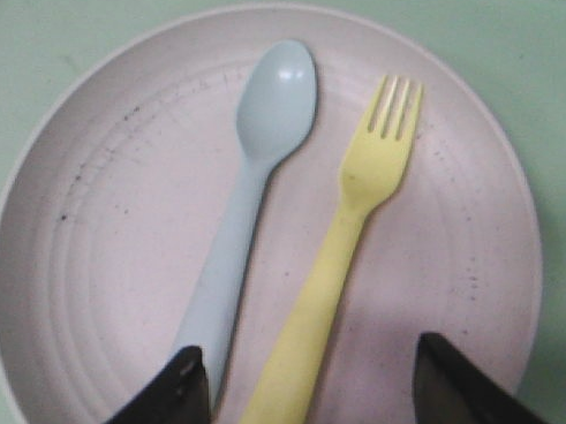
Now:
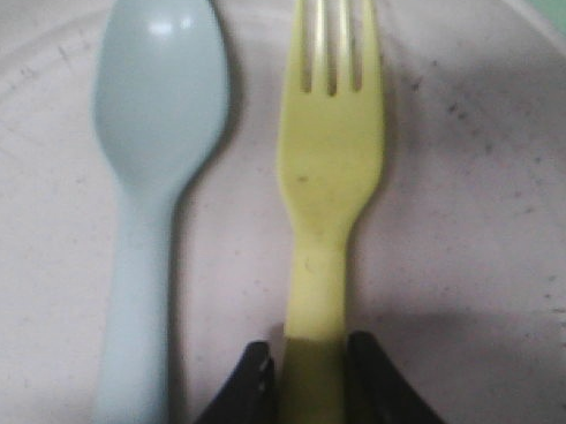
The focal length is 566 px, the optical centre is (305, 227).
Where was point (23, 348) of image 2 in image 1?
[166, 234]
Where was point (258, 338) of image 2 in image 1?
[298, 257]
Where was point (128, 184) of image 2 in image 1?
[246, 157]
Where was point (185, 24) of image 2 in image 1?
[298, 76]
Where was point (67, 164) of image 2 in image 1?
[213, 139]
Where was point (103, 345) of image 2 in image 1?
[213, 240]
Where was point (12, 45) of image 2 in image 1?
[198, 67]
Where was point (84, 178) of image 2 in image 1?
[221, 148]
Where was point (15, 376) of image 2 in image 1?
[158, 248]
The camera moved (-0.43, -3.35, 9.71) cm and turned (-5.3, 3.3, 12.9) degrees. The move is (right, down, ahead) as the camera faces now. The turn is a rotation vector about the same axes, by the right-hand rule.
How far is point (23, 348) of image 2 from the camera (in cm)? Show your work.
In image 1: (166, 234)
Lens distortion: small
With the camera's turn undone = (166, 234) rotated by (5.3, -3.3, -12.9) degrees = (130, 217)
Parallax in y = 217 - 348 = -131 px
Pixels from centre = 217 - 227 = -10 px
Depth = (focal length * move down - pixels from centre * move ahead) / parallax = (566 * (-3.35) - (-10) * 9.71) / (-131) = (-1896.1 - (-97.1)) / (-131) = -1799 / (-131) = 13.7 cm
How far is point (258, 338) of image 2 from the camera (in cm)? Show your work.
In image 1: (298, 257)
Lens distortion: small
With the camera's turn undone = (298, 257) rotated by (5.3, -3.3, -12.9) degrees = (267, 210)
Parallax in y = 210 - 338 = -128 px
Pixels from centre = 210 - 227 = -17 px
Depth = (focal length * move down - pixels from centre * move ahead) / parallax = (566 * (-3.35) - (-17) * 9.71) / (-128) = (-1896.1 - (-165.07)) / (-128) = -1731.03 / (-128) = 13.5 cm
